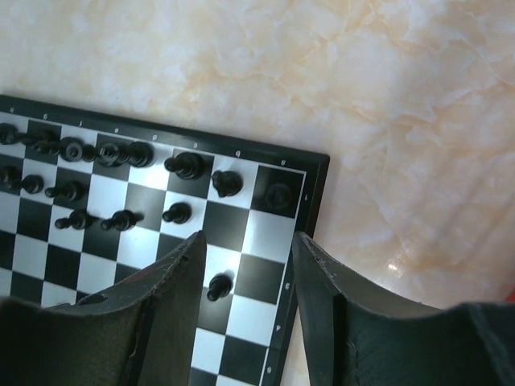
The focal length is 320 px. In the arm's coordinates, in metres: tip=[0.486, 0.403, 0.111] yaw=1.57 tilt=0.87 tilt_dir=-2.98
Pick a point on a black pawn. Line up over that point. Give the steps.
Black pawn: at (179, 212)
Spot straight below the gripper: (269, 222)
Error right in the picture: about -0.062 m
Error up in the picture: about 0.007 m
Picture right, in the arm's axes = (cos(yaw), sin(yaw)) = (cos(1.57), sin(1.57)) = (0.001, 1.000)
Picture up, in the arm's axes = (-sin(yaw), cos(yaw)) = (-1.000, 0.001)
Move = error right * picture right + error up * picture up = -0.062 * (0.001, 1.000) + 0.007 * (-1.000, 0.001) = (-0.007, -0.062) m
Goal = tip + move = (0.486, 0.403) + (-0.007, -0.062) = (0.479, 0.341) m
Distance to move = sqrt((-0.007)^2 + (-0.062)^2) = 0.062 m
Lined up before the move (within 0.02 m)? 0.062 >= 0.02, so no
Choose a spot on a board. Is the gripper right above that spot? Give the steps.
Board: at (52, 265)
Spot straight below the gripper: (269, 222)
Error right in the picture: about -0.179 m
Error up in the picture: about -0.040 m
Picture right, in the arm's axes = (cos(yaw), sin(yaw)) = (cos(1.57), sin(1.57)) = (0.001, 1.000)
Picture up, in the arm's axes = (-sin(yaw), cos(yaw)) = (-1.000, 0.001)
Move = error right * picture right + error up * picture up = -0.179 * (0.001, 1.000) + (-0.040) * (-1.000, 0.001) = (0.040, -0.179) m
Goal = tip + move = (0.486, 0.403) + (0.040, -0.179) = (0.526, 0.224) m
Distance to move = sqrt(0.040^2 + (-0.179)^2) = 0.183 m
Lined up (within 0.02 m)? 0.183 >= 0.02, so no
